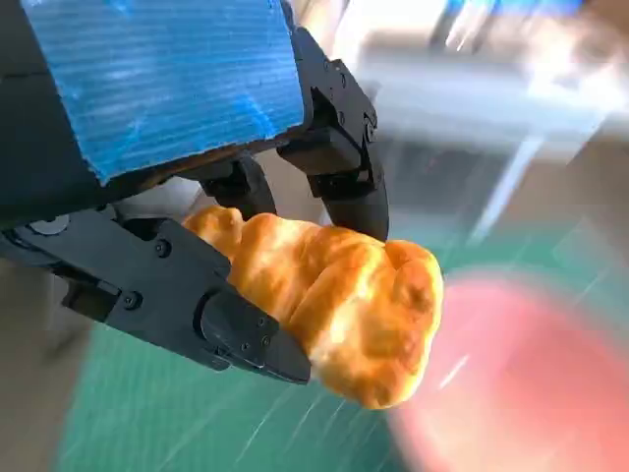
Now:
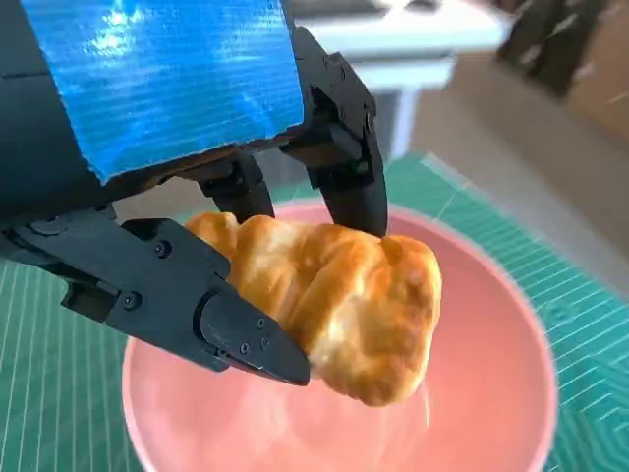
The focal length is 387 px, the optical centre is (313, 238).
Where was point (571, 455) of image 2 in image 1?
out of view
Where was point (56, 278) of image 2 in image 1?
hidden
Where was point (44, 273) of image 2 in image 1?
hidden
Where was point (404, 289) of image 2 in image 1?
moved
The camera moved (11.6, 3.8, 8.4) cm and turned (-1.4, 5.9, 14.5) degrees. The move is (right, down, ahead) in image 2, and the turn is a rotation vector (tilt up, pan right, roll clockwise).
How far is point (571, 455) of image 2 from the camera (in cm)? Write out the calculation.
In image 1: out of view, so can't triangulate
Depth by eye ≈ 23.3 cm
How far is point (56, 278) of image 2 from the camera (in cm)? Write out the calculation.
In image 1: hidden, so can't triangulate
Depth by eye ≈ 34.5 cm
